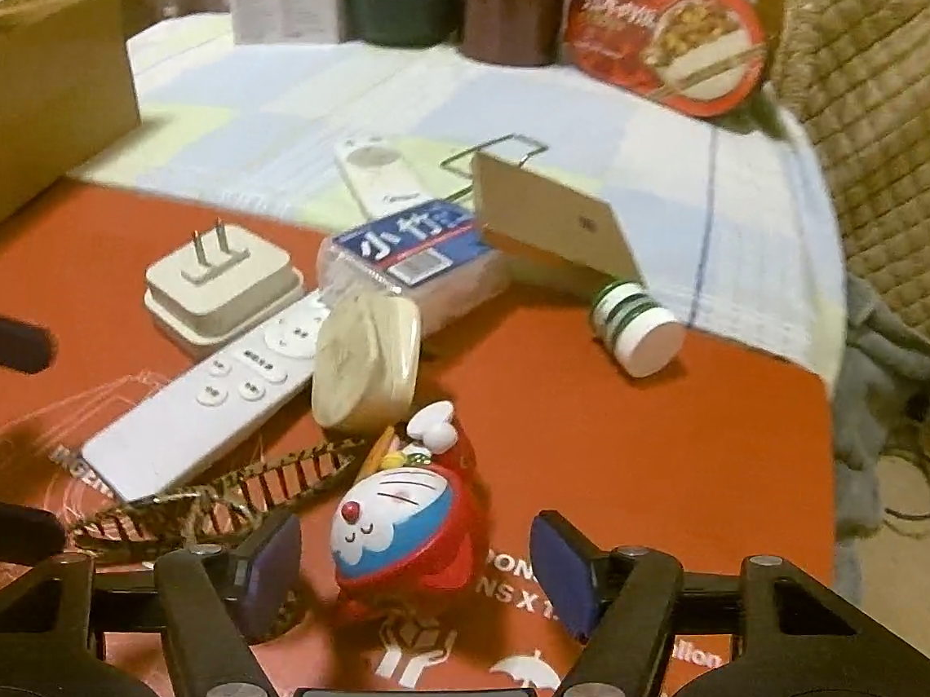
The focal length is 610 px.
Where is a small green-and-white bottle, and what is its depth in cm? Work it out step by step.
Location: (633, 319)
Edge pixels: (598, 292), (668, 362)
Size in pixels = √((668 − 598)² + (362 − 292)²) = 99 px
Actual size ≈ 4.3 cm
Depth = focal length × actual size / size in pixels = 610 × 4.3 / 99 = 26.5 cm
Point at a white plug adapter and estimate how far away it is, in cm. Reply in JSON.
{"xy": [221, 290], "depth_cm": 25.6}
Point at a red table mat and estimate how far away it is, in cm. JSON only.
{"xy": [662, 465], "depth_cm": 22.4}
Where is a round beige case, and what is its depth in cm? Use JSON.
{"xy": [368, 359], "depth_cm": 20.8}
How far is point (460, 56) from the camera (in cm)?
56.0
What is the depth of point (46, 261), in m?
0.326
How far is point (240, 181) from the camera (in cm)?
37.9
